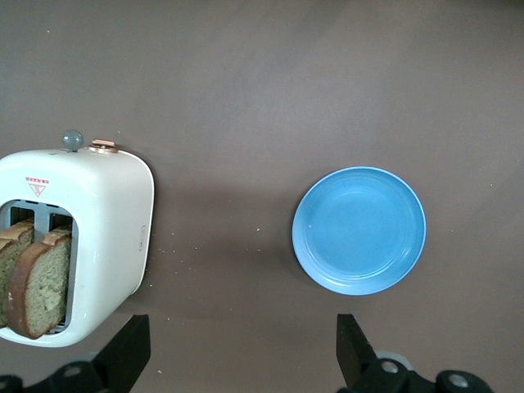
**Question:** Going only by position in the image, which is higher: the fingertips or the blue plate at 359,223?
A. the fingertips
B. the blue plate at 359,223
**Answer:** B

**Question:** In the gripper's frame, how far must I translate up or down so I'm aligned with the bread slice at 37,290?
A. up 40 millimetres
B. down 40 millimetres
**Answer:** B

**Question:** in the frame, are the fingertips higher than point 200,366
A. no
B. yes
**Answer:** B

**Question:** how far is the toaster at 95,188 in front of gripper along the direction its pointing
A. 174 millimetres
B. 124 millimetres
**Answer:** A

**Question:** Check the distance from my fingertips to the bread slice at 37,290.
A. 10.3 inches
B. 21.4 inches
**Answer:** A

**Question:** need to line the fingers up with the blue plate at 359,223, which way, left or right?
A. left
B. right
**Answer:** B

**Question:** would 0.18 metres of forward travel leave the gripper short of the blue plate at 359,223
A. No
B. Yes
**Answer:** B

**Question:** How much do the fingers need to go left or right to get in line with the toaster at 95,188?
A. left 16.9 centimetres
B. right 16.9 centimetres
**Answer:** A

